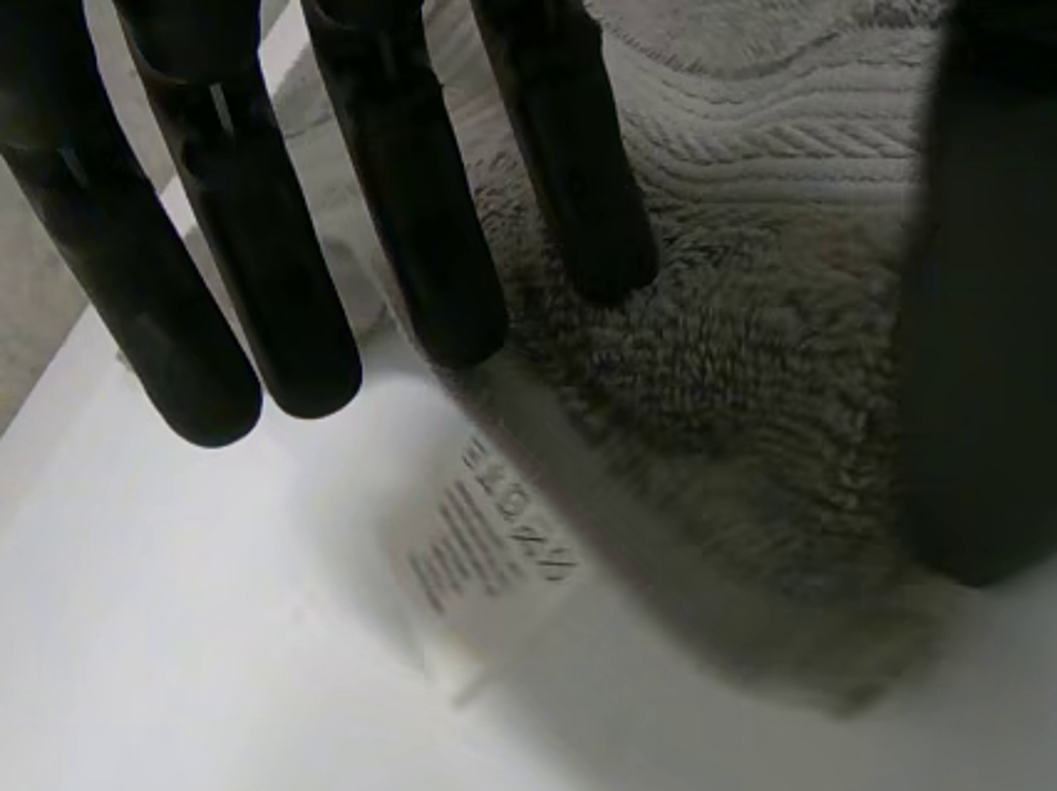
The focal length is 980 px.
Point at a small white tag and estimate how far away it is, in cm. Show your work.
Position in the image: (485, 564)
Opposite edges: (415, 617), (537, 496)
Size in pixels = sqrt((537 - 415)^2 + (617 - 496)^2) = 172 px
True size ≈ 3.1 cm
Depth = focal length * true size / size in pixels = 980 * 3.1 / 172 = 17.7 cm
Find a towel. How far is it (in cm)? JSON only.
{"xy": [705, 427], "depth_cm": 14.5}
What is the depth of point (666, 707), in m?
0.127
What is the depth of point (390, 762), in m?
0.161
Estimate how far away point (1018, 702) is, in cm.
9.7
